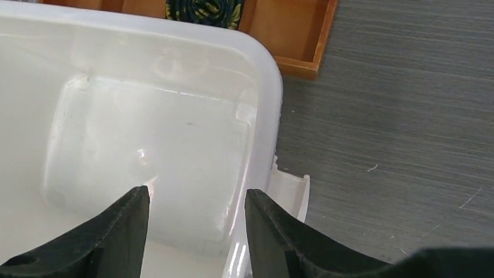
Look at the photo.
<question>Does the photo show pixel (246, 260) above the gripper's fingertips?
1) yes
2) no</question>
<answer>2</answer>
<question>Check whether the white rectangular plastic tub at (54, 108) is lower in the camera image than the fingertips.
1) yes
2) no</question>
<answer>2</answer>
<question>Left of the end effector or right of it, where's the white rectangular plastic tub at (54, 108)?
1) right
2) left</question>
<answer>2</answer>
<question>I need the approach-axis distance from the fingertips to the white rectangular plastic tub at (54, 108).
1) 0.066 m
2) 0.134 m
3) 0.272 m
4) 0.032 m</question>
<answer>3</answer>
